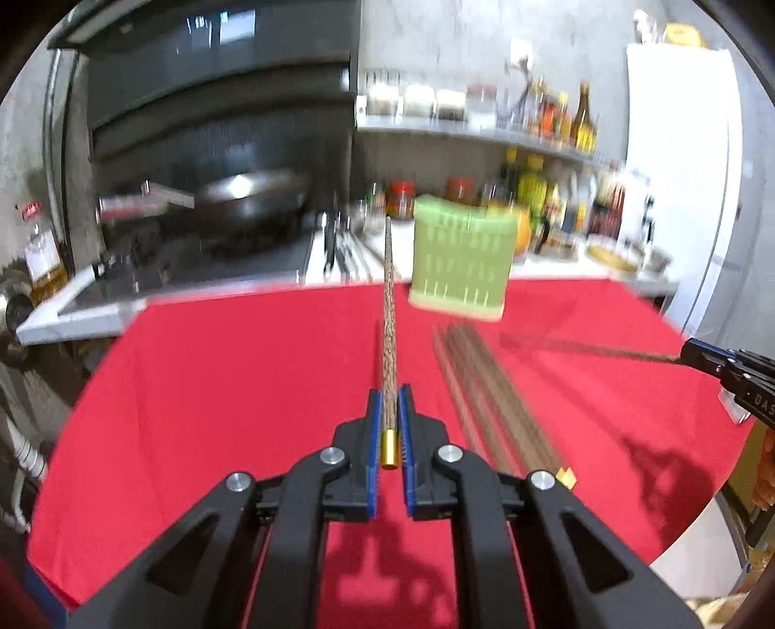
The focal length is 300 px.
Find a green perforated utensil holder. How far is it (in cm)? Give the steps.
Pixel: (464, 249)
Opposite edges: (413, 250), (510, 267)
Apparent span = sqrt((510 - 413)^2 + (267 - 250)^2) = 98 px
Real span ≈ 13.1 cm
Distance from the camera = focal length * real span / apparent span = 300 * 13.1 / 98 = 40.1 cm
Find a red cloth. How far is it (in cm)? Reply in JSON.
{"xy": [206, 389], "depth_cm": 27.4}
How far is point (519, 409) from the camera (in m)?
0.262
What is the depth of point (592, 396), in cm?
27.2
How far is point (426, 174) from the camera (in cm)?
79.9
